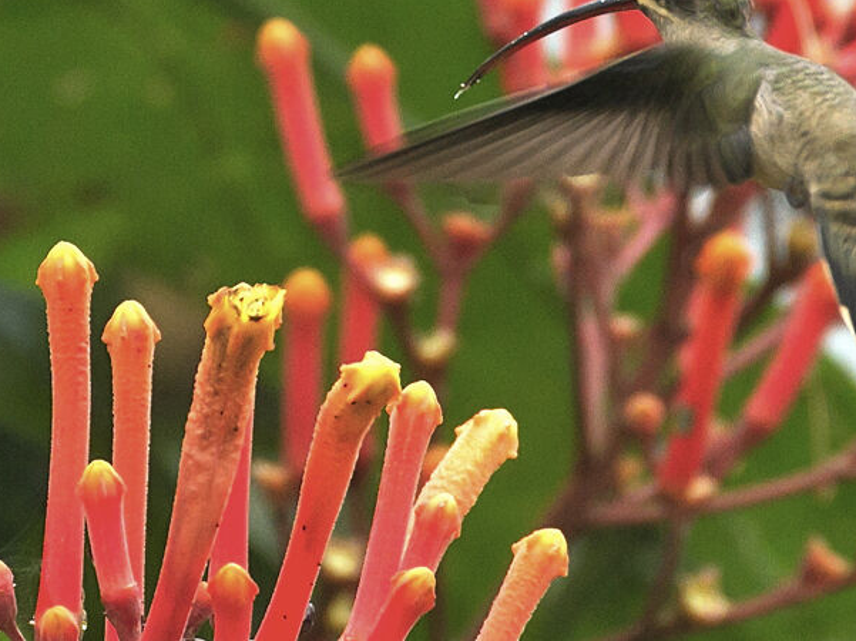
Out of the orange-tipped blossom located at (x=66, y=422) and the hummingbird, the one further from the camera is the hummingbird.
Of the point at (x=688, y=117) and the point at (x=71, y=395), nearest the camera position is the point at (x=71, y=395).
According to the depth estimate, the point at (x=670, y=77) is 19 in from the camera.
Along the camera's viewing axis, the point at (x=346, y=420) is 17 in out.
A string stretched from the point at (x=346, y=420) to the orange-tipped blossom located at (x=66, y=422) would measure 2 in.
